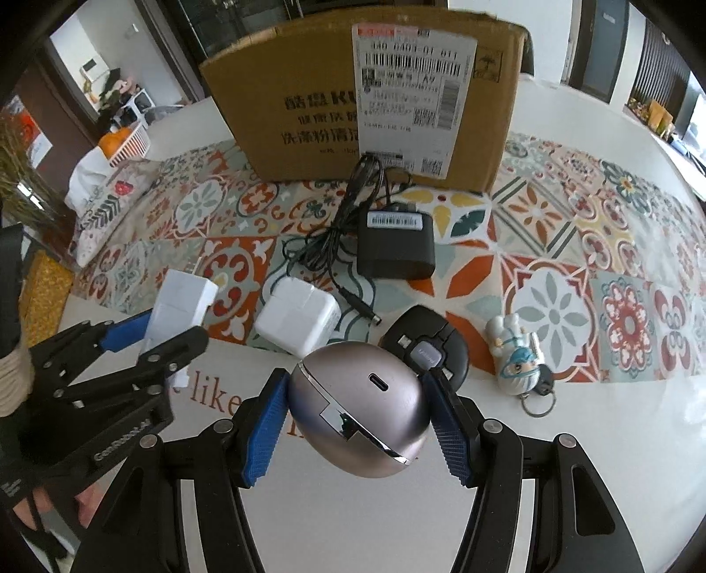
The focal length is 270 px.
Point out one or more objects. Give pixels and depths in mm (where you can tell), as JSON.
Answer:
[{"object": "floral cloth pouch", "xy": [106, 212]}, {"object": "white basket", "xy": [128, 143]}, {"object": "small figurine keychain", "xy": [516, 355], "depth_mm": 137}, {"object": "black power adapter", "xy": [395, 249], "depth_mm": 172}, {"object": "white charger cube", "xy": [298, 320], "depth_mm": 165}, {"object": "rounded grey-mauve earbud case", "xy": [360, 408], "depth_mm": 95}]

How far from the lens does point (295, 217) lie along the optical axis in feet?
0.772

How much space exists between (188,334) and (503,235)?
24.0cm

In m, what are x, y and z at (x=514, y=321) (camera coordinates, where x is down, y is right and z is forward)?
(0.011, 0.102, 0.154)

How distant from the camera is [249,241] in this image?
23.5cm

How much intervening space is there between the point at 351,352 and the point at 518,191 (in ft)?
0.739

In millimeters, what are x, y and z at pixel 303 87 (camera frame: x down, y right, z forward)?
(-156, -38, 148)

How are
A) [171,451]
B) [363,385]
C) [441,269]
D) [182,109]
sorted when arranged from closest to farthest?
[171,451]
[363,385]
[441,269]
[182,109]

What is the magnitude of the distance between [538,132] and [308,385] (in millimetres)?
391

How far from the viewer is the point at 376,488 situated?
14.4 cm

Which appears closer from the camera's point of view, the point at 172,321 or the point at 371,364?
the point at 371,364

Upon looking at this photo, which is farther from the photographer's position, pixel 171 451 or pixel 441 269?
pixel 441 269

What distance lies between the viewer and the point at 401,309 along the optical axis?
186 millimetres

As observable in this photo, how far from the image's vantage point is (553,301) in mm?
168

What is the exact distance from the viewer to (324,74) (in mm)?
136

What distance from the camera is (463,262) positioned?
19.2 centimetres

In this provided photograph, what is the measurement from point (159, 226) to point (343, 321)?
292 millimetres

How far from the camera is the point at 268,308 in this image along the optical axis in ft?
0.559
